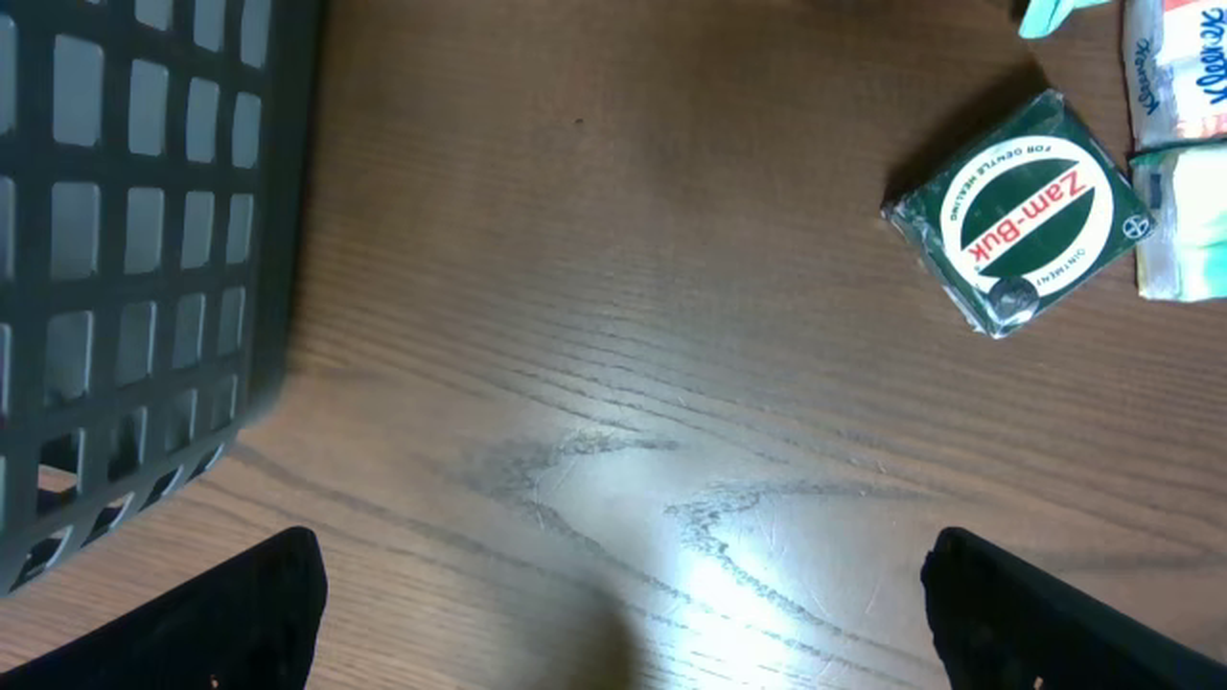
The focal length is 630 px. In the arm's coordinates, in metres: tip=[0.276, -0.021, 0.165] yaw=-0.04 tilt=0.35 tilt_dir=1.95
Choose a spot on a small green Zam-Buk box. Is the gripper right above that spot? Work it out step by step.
Small green Zam-Buk box: at (1028, 213)
Where the gripper would land: (676, 368)
Gap right in the picture ≈ 0.123 m
Gap up in the picture ≈ 0.063 m
Picture right, in the arm's axes = (cos(yaw), sin(yaw)) = (cos(-0.04), sin(-0.04)) = (0.999, -0.040)
Picture up, in the arm's axes = (-sin(yaw), cos(yaw)) = (0.040, 0.999)
Move = gap right * picture right + gap up * picture up = 0.123 * (0.999, -0.040) + 0.063 * (0.040, 0.999) = (0.125, 0.058) m
Target = tip + move = (0.276, -0.021) + (0.125, 0.058) = (0.401, 0.037) m
Length of the move = sqrt(0.125^2 + 0.058^2) = 0.138 m
Lined up (within 0.02 m)? 0.138 >= 0.02, so no
